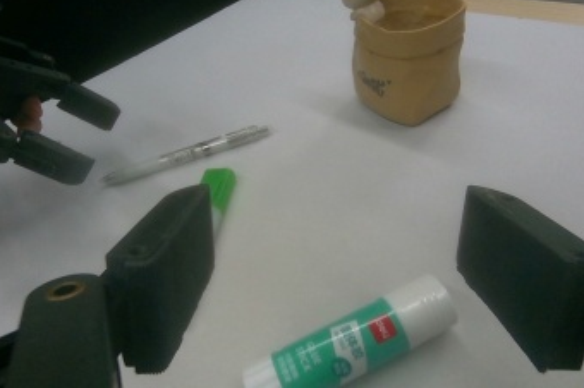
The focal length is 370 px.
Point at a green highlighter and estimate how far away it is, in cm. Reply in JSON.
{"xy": [220, 177], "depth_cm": 27.0}
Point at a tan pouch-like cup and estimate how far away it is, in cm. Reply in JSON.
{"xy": [407, 48], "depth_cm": 24.2}
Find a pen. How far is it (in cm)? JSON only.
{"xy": [225, 143], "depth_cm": 31.2}
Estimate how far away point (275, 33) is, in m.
0.462
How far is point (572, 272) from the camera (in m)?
0.065
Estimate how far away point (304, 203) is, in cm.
25.4
